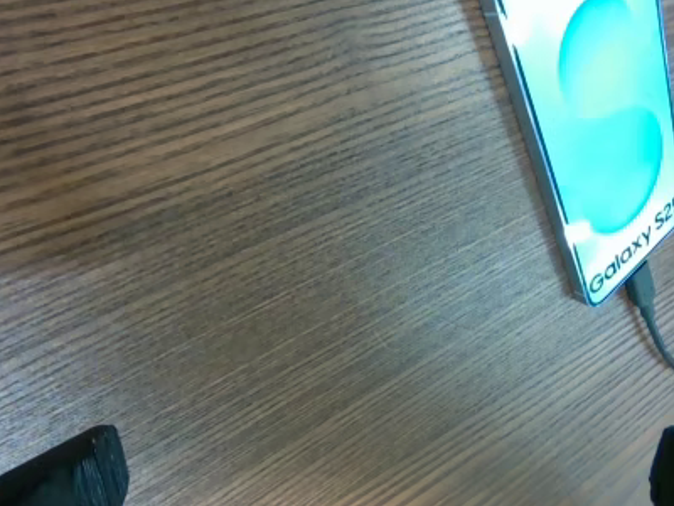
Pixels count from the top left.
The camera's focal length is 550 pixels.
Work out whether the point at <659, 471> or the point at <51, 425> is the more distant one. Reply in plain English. Looks like the point at <51, 425>.
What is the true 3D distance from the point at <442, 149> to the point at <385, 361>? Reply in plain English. Somewhere around 71 millimeters.
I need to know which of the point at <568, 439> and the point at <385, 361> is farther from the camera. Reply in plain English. The point at <568, 439> is further.
